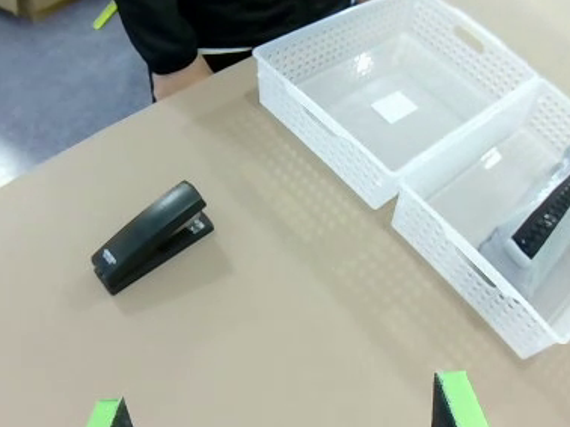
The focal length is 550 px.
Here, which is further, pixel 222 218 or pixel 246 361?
pixel 222 218

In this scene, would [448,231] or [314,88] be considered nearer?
[448,231]

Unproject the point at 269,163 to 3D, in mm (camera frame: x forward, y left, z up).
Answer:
(585, 17, 53)

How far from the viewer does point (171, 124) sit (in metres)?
0.603

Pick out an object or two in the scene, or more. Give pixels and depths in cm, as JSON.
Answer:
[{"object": "matte tan table", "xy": [252, 356], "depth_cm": 46.3}, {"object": "empty basket", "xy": [305, 124], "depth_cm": 57.3}, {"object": "soft grey pouch", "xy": [525, 264], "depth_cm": 46.9}, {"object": "filled basket", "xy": [465, 275], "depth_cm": 49.3}]

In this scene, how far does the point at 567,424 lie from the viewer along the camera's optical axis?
454 mm

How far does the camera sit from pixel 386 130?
632 millimetres

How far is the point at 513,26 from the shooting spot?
81.1 cm

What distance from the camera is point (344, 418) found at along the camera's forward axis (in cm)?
44.1

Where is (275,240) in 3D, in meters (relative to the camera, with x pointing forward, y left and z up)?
(0.533, 0.009, -0.026)

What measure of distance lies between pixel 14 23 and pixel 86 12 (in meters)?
0.330

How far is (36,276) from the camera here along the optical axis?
480 mm

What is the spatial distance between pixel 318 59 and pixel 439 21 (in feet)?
0.614

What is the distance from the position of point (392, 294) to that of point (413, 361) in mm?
68

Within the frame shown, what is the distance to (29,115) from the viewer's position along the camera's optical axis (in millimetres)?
1787

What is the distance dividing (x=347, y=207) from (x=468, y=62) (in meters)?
0.297

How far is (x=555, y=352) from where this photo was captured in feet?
1.631

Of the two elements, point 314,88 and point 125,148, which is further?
point 314,88
